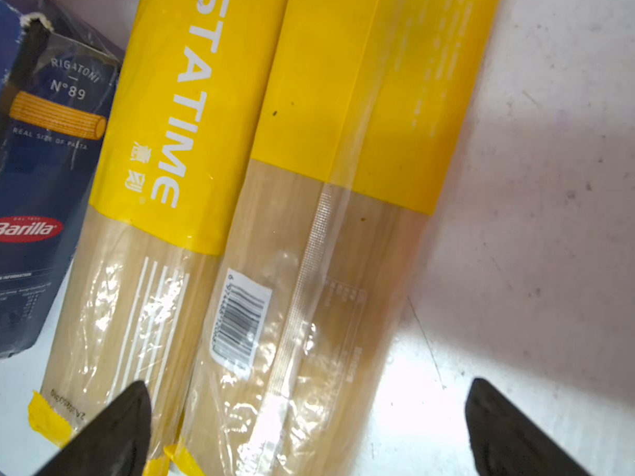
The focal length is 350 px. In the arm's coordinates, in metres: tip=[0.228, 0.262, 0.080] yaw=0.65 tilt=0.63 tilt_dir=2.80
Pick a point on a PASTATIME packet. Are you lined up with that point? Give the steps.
PASTATIME packet: at (175, 104)
Where the gripper would land if lowered straight down: (340, 346)
Gap right in the image ~ -0.077 m
Gap up in the image ~ 0.095 m
Image right, in the arm's axes = (cos(yaw), sin(yaw)) = (cos(0.65), sin(0.65)) = (0.796, 0.605)
Image up, in the arm's axes = (-sin(yaw), cos(yaw)) = (-0.605, 0.796)
Move = gap right * image right + gap up * image up = -0.077 * (0.796, 0.605) + 0.095 * (-0.605, 0.796) = (-0.119, 0.029) m
New position = tip + move = (0.228, 0.262) + (-0.119, 0.029) = (0.109, 0.291) m
Distance to move = sqrt((-0.119)**2 + 0.029**2) = 0.122 m
Lined up (within 0.02 m)? 0.122 >= 0.02, so no
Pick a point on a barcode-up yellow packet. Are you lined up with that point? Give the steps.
Barcode-up yellow packet: at (375, 77)
Where the gripper would land if lowered straight down: (340, 346)
Gap right in the image ~ 0.015 m
Gap up in the image ~ 0.094 m
Image right, in the arm's axes = (cos(yaw), sin(yaw)) = (cos(0.65), sin(0.65)) = (0.796, 0.605)
Image up, in the arm's axes = (-sin(yaw), cos(yaw)) = (-0.605, 0.796)
Move = gap right * image right + gap up * image up = 0.015 * (0.796, 0.605) + 0.094 * (-0.605, 0.796) = (-0.045, 0.084) m
New position = tip + move = (0.228, 0.262) + (-0.045, 0.084) = (0.183, 0.346) m
Distance to move = sqrt((-0.045)**2 + 0.084**2) = 0.095 m
Lined up (within 0.02 m)? 0.095 >= 0.02, so no
